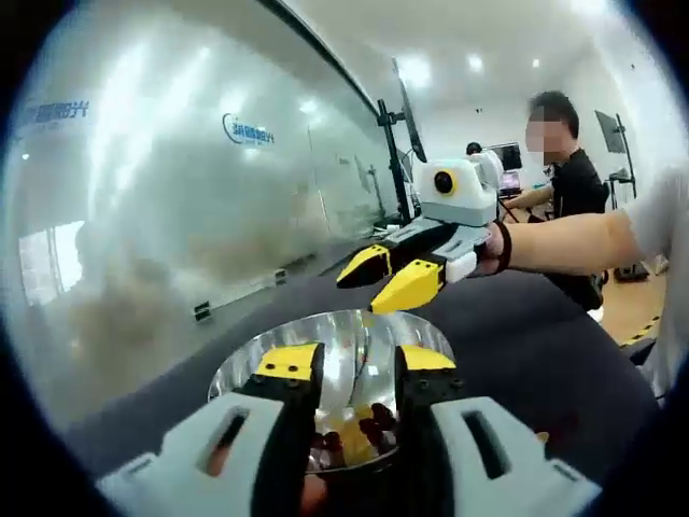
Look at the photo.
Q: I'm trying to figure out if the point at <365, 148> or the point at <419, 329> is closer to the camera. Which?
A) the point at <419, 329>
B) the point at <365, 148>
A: A
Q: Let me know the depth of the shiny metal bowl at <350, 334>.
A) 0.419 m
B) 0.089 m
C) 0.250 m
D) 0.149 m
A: C
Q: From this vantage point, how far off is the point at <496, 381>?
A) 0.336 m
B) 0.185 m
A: B
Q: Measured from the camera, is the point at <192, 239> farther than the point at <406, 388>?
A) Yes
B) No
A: A
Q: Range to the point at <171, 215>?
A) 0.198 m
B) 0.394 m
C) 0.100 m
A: B
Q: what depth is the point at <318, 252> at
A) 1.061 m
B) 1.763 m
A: A
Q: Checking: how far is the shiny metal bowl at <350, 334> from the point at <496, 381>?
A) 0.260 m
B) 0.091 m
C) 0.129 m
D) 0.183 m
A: D
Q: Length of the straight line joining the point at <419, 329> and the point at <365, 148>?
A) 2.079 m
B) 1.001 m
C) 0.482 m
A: A
